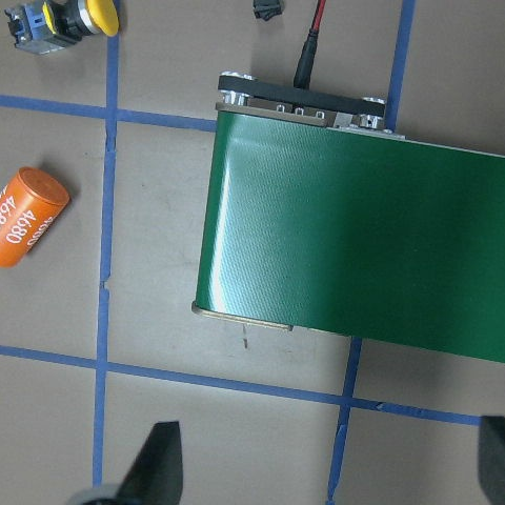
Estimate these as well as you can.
**Question:** What lateral and vertical jog brings the TCP onto the line toward the smooth yellow-capped button near column 103, row 23 (centimeters)? Round it. Don't use digits.
**Answer:** sixteen centimetres to the left / twenty-one centimetres up

**Question:** How far ahead of the fingertips is the smooth yellow-capped button near column 103, row 23, measured along the gripper's pointing direction (centimeters)? Round it. Don't use digits.
**Answer:** twenty-five centimetres

